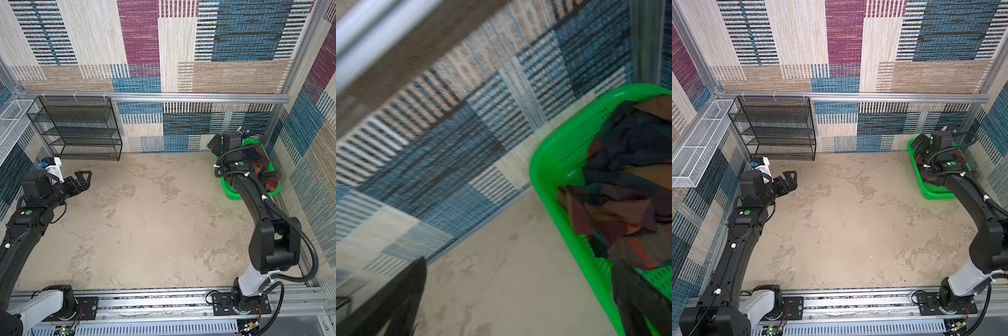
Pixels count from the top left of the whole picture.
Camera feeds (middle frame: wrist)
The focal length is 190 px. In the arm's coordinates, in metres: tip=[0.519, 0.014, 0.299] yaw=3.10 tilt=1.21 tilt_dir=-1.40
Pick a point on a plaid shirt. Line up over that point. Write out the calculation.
Plaid shirt: at (661, 180)
Where the gripper would land: (605, 311)
Offset right in the image ≈ 0.128 m
Offset up in the image ≈ 0.134 m
Image right, in the arm's axes = (cos(yaw), sin(yaw)) = (cos(3.10), sin(3.10)) = (-0.999, 0.042)
Image up, in the arm's axes = (-sin(yaw), cos(yaw)) = (-0.042, -0.999)
Move = offset right × image right + offset up × image up = 0.128 × (-0.999, 0.042) + 0.134 × (-0.042, -0.999) = (-0.134, -0.128) m
New position = tip + move = (0.519, 0.014) + (-0.134, -0.128) = (0.385, -0.114) m
Length of the move = √((-0.134)² + (-0.128)²) = 0.185 m
Already lined up (within 0.02 m)? 0.185 ≥ 0.02, so no
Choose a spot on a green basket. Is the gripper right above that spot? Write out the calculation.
Green basket: at (543, 162)
Where the gripper would land: (605, 311)
Offset right in the image ≈ -0.037 m
Offset up in the image ≈ 0.216 m
Image right, in the arm's axes = (cos(yaw), sin(yaw)) = (cos(3.10), sin(3.10)) = (-0.999, 0.042)
Image up, in the arm's axes = (-sin(yaw), cos(yaw)) = (-0.042, -0.999)
Move = offset right × image right + offset up × image up = -0.037 × (-0.999, 0.042) + 0.216 × (-0.042, -0.999) = (0.028, -0.217) m
New position = tip + move = (0.519, 0.014) + (0.028, -0.217) = (0.547, -0.203) m
Length of the move = √(0.028² + (-0.217)²) = 0.219 m
Lined up (within 0.02 m)? 0.219 ≥ 0.02, so no
